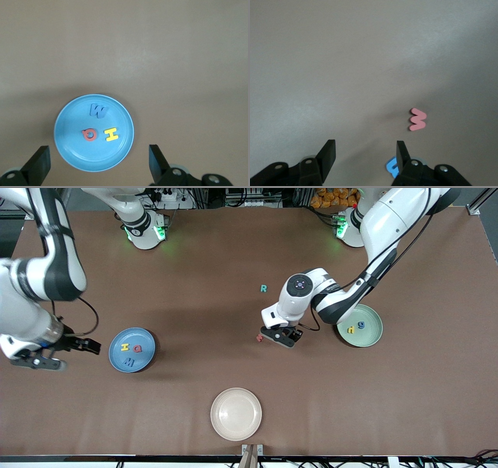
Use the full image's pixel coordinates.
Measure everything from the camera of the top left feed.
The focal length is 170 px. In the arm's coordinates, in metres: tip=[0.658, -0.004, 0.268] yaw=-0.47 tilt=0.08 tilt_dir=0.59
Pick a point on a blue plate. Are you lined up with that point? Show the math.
Blue plate: pixel (73, 151)
Where the gripper would land: (102, 104)
Error right in the image ~ -0.075 m
Error up in the image ~ -0.119 m
Image right, in the arm's axes = (cos(yaw), sin(yaw)) = (cos(-0.47), sin(-0.47)) = (0.892, -0.453)
Image up, in the arm's axes = (-sin(yaw), cos(yaw)) = (0.453, 0.892)
Move = error right * image right + error up * image up = -0.075 * (0.892, -0.453) + (-0.119) * (0.453, 0.892) = (-0.121, -0.072) m
Target = tip + move = (0.658, -0.004) + (-0.121, -0.072) = (0.537, -0.076) m
Distance to move = sqrt((-0.121)**2 + (-0.072)**2) = 0.141 m
Lined up (within 0.02 m)? 0.141 >= 0.02, so no
